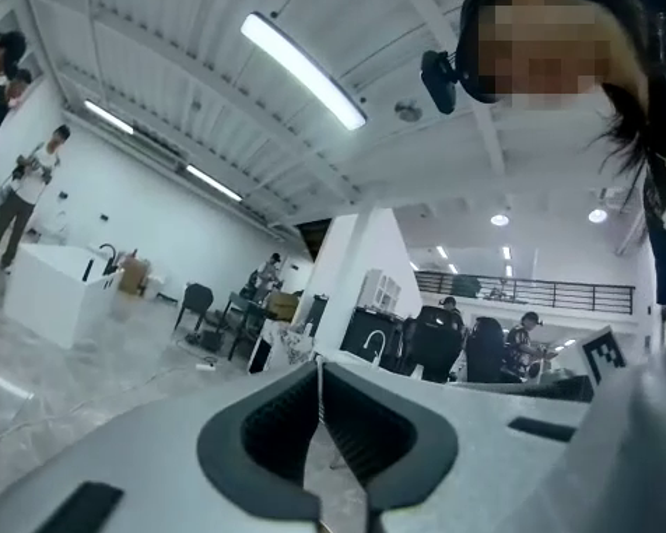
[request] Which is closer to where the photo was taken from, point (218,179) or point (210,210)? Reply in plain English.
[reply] Point (218,179) is closer.
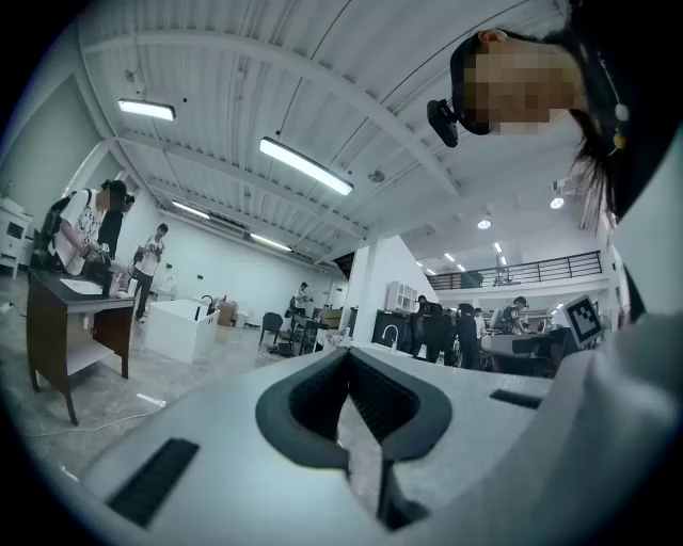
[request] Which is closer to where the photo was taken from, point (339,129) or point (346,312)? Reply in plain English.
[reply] Point (339,129) is closer.
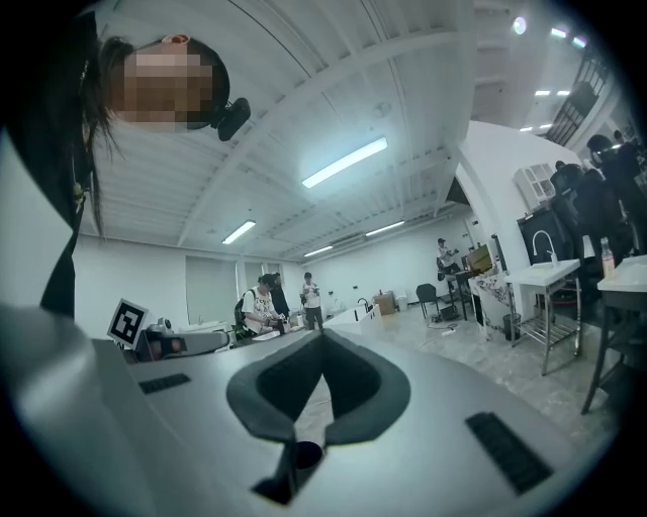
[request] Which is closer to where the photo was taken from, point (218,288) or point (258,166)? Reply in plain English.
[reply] Point (258,166) is closer.
